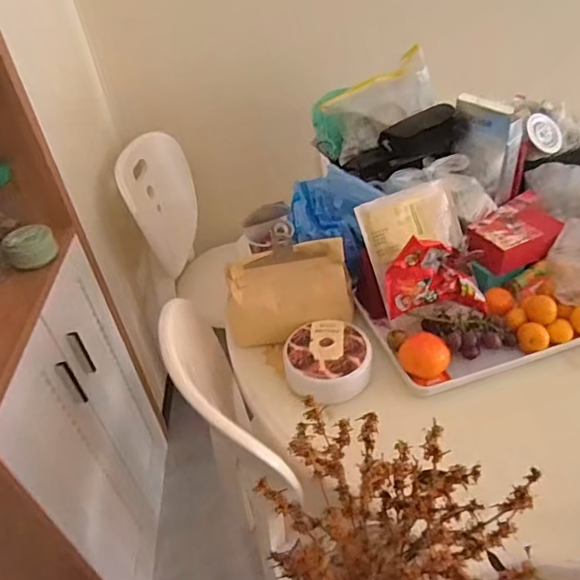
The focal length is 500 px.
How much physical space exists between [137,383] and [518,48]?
1567mm

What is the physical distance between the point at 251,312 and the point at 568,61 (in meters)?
1.33

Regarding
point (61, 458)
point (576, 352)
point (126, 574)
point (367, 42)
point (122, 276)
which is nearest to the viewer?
point (576, 352)

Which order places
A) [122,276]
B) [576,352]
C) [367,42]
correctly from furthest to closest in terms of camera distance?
1. [367,42]
2. [122,276]
3. [576,352]

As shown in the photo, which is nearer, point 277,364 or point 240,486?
point 277,364

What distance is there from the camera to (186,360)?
78.7 cm

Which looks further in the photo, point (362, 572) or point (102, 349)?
point (102, 349)

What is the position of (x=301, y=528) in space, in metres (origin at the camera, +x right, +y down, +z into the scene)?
(0.010, 0.204, 0.428)

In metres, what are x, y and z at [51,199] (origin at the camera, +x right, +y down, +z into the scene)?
(-0.493, -0.187, 1.029)

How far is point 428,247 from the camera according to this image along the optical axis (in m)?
0.78

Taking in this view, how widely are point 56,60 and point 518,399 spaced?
118.0 cm

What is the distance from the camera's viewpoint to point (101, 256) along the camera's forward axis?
1245 mm

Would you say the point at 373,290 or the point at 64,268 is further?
the point at 64,268

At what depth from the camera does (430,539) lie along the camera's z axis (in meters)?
0.41

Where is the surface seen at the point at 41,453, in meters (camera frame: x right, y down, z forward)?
(-0.410, 0.269, 0.824)

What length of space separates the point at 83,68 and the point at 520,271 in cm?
111.6

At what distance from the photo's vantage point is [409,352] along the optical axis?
0.79 m

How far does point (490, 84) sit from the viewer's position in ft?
5.76

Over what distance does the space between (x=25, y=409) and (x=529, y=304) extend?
831mm

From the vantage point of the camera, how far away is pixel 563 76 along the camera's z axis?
153.6cm

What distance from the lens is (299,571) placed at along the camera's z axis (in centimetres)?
37.4

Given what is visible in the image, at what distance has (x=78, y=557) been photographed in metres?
0.93

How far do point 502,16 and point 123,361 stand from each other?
157.3 centimetres
